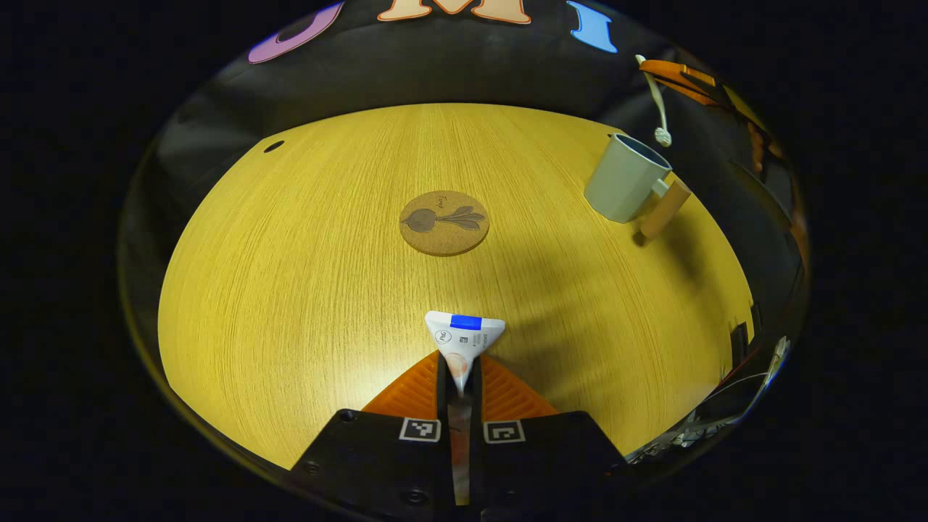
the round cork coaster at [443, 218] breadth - 8.3 centimeters
